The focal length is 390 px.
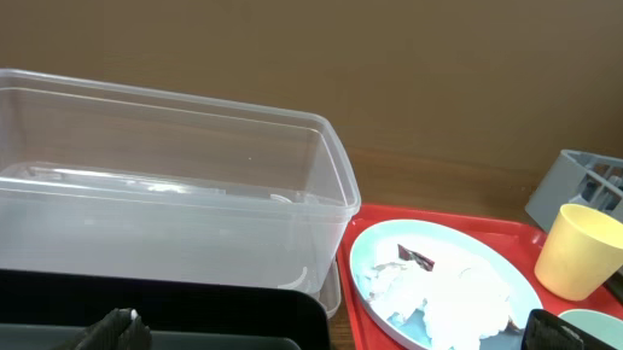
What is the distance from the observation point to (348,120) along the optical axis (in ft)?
2.054

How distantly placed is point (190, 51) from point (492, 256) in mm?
464

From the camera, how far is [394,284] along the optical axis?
1.078 feet

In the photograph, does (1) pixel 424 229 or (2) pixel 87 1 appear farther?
(2) pixel 87 1

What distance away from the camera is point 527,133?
68.4 centimetres

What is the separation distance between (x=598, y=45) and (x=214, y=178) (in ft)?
2.108

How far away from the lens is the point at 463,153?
686mm

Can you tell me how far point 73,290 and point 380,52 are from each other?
48.4 centimetres

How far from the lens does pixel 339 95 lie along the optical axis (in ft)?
1.986

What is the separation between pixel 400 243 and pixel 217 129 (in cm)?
23.1

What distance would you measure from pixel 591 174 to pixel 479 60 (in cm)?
24.1

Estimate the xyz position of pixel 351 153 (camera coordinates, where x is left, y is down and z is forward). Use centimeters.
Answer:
(-6.6, -3.3, 62.8)

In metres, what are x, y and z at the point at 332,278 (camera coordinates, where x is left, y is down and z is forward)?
(-0.019, 0.093, 0.349)

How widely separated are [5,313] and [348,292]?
9.56 inches

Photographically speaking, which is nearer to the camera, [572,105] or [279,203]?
[279,203]

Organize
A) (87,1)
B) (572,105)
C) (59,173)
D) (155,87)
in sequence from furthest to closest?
(572,105)
(155,87)
(87,1)
(59,173)

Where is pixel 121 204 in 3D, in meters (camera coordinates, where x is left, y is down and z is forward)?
(0.119, 0.019, 0.252)

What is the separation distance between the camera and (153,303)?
10.73 inches

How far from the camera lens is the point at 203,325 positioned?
0.928ft

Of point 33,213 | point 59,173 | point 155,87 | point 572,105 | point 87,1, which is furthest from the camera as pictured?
point 572,105

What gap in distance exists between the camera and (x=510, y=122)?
2.190 feet

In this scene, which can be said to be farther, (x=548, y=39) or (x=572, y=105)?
(x=572, y=105)

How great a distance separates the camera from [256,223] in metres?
0.274
